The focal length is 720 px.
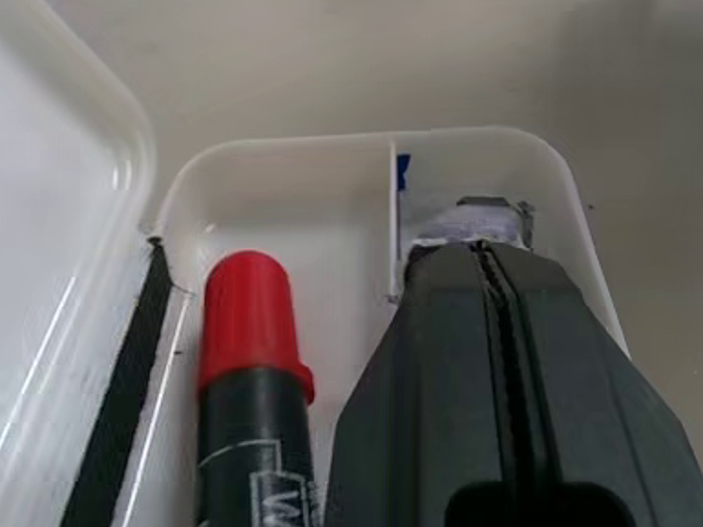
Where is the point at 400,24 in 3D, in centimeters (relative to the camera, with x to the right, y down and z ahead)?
(1.6, -7.7, 22.7)

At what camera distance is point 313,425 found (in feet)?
0.431

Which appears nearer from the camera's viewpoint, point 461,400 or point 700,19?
point 461,400

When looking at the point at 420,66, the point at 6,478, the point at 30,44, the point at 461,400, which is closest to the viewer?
the point at 461,400

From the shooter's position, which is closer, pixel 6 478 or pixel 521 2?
pixel 6 478

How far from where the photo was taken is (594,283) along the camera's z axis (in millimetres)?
122

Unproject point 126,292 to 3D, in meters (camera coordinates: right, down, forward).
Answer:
(-0.041, 0.005, 0.138)

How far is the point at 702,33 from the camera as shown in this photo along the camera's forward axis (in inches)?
7.96

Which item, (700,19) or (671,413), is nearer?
(671,413)

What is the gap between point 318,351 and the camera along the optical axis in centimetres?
14.1

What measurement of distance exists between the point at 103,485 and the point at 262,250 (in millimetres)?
59

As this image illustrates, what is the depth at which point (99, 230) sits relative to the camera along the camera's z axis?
14.9 centimetres

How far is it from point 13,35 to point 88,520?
9.3 centimetres

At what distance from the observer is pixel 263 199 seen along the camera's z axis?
16.7 cm

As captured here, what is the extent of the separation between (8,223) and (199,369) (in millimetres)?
42

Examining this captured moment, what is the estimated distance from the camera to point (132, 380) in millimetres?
132

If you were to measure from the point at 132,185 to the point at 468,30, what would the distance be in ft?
0.385

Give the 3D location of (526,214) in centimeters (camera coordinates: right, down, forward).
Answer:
(3.5, -1.0, 14.2)

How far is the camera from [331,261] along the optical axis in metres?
0.156

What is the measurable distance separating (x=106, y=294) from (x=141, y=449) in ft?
0.095

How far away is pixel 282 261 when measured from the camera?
0.158 m

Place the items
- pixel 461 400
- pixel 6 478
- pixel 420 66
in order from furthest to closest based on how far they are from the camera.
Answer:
pixel 420 66 → pixel 6 478 → pixel 461 400

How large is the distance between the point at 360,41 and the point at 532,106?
0.212 ft
